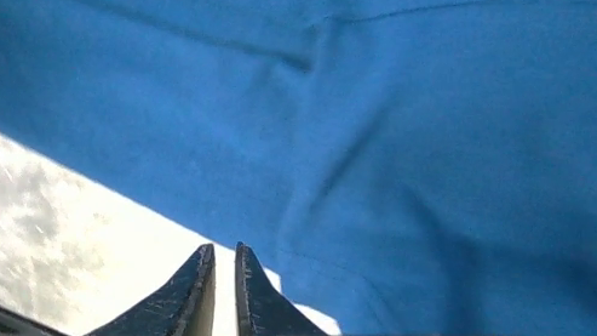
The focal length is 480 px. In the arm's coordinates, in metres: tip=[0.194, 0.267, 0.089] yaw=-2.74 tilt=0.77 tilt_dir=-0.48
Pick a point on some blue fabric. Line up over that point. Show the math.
Blue fabric: pixel (369, 96)
Where the gripper would land: (319, 198)
Gap right in the image ≈ 0.018 m
Gap up in the image ≈ 0.045 m
Image right, in the arm's axes = (cos(yaw), sin(yaw)) = (cos(-2.74), sin(-2.74)) = (-0.920, -0.391)
Image up, in the arm's axes = (-sin(yaw), cos(yaw)) = (0.391, -0.920)
Move = gap right * image right + gap up * image up = 0.018 * (-0.920, -0.391) + 0.045 * (0.391, -0.920) = (0.001, -0.048) m
New position = tip + move = (0.194, 0.267) + (0.001, -0.048) = (0.195, 0.219) m
Length of the move = sqrt(0.001^2 + (-0.048)^2) = 0.048 m
Already lined up (within 0.02 m)? 0.048 >= 0.02, so no
